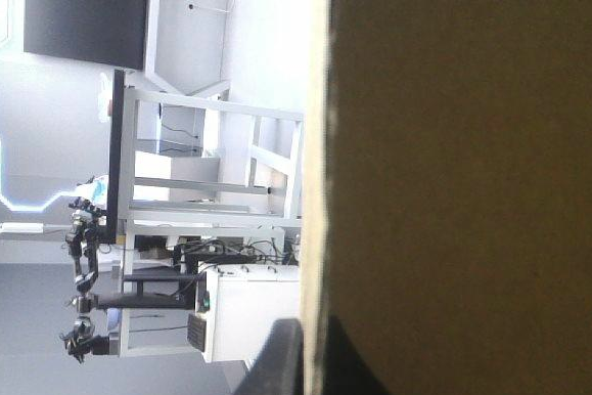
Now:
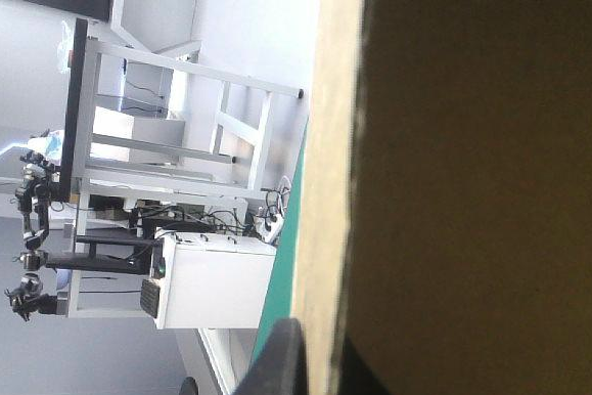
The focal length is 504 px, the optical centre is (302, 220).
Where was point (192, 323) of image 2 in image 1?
[239, 355]
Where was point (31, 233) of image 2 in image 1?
[81, 277]
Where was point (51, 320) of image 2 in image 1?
[104, 361]
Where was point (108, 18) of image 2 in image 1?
[142, 67]
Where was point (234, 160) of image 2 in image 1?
[269, 190]
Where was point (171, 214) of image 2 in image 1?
[212, 248]
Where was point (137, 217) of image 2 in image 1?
[180, 254]
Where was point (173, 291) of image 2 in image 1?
[218, 323]
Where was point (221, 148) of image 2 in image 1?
[256, 181]
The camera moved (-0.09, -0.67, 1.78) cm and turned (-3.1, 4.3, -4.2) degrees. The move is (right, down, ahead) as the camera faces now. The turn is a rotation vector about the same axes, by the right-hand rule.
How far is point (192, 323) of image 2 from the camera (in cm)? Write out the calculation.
Match in image 1: (239, 355)
Lens distortion: small
Without the rotation = (239, 355) rotated by (3.1, -4.3, 4.2) degrees = (192, 321)
Parallax in y = 321 - 323 = -2 px, too small to triangulate
Depth by eye ≈ 234.6 cm
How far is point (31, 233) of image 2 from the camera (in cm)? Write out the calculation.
Match in image 1: (81, 277)
Lens distortion: small
Without the rotation = (81, 277) rotated by (3.1, -4.3, 4.2) degrees = (33, 233)
Parallax in x = 33 - 31 = 2 px, too small to triangulate
Depth by eye ≈ 254.2 cm
